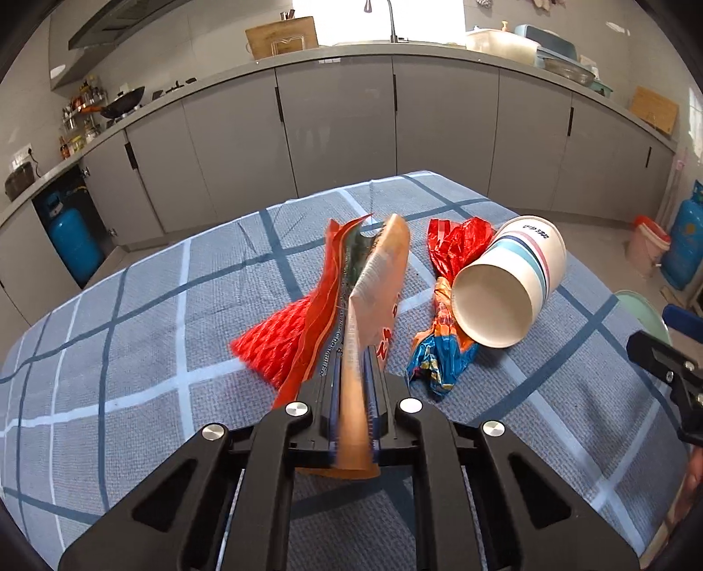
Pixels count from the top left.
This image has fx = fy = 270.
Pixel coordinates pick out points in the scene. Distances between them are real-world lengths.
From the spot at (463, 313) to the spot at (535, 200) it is 1.31 m.
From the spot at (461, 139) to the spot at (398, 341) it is 1.05 m.
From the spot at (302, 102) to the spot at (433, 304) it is 0.97 m.
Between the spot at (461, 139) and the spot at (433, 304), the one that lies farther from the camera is the spot at (461, 139).
